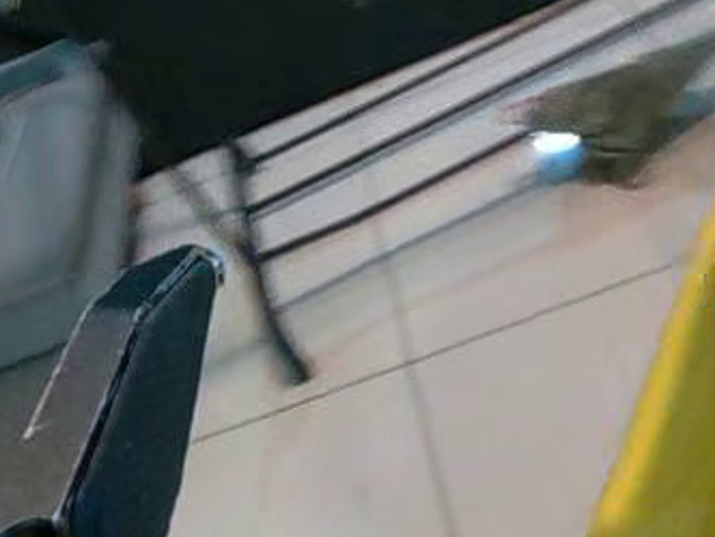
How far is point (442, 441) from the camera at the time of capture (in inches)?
43.76

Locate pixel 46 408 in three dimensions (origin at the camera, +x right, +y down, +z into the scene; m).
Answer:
(-0.027, 0.012, 0.079)

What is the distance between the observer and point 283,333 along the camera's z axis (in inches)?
46.67

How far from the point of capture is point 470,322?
1.199 meters

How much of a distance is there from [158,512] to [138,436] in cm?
1.0

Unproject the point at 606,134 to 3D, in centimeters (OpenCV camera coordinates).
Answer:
(36.6, -19.7, 125.4)

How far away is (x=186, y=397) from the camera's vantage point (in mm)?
99

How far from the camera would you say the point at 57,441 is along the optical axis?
0.076 meters

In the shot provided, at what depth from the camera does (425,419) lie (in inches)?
44.70

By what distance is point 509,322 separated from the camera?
1182 mm

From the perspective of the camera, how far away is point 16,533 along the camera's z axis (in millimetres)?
70

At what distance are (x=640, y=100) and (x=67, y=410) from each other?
1.280 metres

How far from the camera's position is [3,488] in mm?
73

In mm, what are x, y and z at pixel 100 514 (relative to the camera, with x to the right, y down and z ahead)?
(-21, 20, 76)
